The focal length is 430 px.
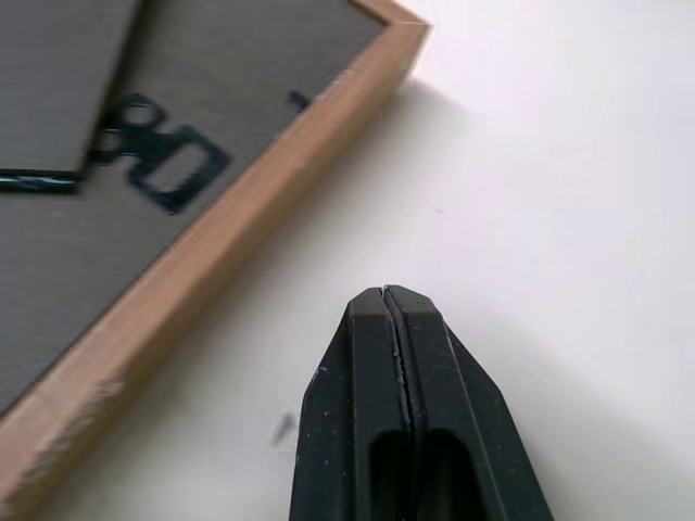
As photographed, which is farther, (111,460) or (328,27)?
(328,27)

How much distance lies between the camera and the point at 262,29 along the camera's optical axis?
4.78 inches

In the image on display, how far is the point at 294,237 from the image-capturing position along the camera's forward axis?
11.6 cm

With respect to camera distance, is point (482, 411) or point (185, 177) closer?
point (482, 411)

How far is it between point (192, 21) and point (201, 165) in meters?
0.05

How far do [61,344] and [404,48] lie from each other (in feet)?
0.36

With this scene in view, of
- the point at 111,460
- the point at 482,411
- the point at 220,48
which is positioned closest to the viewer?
the point at 482,411

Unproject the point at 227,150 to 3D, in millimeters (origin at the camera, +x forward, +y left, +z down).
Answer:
(104, 27, -27)

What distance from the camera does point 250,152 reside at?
0.341ft

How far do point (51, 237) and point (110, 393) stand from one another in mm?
36

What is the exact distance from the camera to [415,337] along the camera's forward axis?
0.07 meters

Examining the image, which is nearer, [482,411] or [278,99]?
[482,411]

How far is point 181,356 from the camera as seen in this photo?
9.9cm

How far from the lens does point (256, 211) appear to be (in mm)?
96

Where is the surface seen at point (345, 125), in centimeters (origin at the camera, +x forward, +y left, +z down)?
(10.9, -0.1, -3.4)

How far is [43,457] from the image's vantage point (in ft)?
0.24

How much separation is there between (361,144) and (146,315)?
7.8 cm

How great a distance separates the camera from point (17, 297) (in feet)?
0.28

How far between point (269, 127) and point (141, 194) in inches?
1.37

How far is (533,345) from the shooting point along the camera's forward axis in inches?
4.16

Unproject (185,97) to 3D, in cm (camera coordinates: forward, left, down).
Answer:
(11.1, 4.0, -4.2)

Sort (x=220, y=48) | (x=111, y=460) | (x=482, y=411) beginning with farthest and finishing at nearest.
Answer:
(x=220, y=48) → (x=111, y=460) → (x=482, y=411)

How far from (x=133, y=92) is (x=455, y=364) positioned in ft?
0.34
